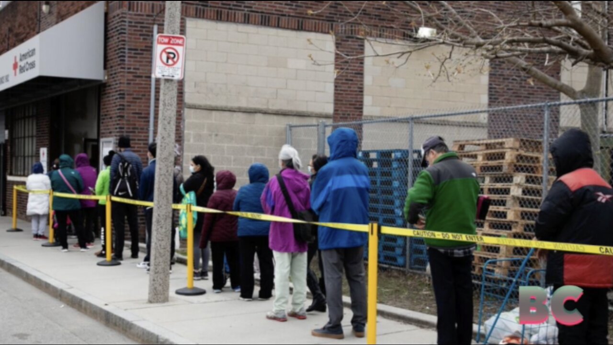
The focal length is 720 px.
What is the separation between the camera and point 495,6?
60.4 ft

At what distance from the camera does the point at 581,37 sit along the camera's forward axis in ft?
36.0

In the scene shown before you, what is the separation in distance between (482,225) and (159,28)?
8.43m

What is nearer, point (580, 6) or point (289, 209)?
point (289, 209)

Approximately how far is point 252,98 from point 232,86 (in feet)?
1.68

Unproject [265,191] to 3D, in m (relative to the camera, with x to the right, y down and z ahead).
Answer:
(-0.46, 0.22, 8.18)

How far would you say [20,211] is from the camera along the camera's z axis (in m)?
21.7

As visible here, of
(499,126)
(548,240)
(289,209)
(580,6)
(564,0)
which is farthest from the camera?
(499,126)

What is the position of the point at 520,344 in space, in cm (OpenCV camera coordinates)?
(183, 147, 620)

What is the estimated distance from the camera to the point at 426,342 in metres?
6.97

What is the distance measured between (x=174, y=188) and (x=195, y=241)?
1.18 meters

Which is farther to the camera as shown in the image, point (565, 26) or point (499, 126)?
point (499, 126)

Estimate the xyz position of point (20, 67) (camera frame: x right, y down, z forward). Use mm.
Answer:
(-6235, -2280, 15781)

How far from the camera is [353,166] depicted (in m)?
7.05

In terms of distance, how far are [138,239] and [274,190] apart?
701cm

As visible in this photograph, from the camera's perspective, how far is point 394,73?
17109 mm

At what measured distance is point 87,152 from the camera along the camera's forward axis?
17797 millimetres

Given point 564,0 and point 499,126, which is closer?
point 564,0

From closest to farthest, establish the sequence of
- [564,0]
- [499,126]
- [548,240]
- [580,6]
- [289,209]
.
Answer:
[548,240] < [289,209] < [564,0] < [580,6] < [499,126]

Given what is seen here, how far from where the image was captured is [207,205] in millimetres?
9500

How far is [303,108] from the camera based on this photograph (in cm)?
1630

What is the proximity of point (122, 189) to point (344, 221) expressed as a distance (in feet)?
20.7

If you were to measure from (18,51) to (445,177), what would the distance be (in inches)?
499
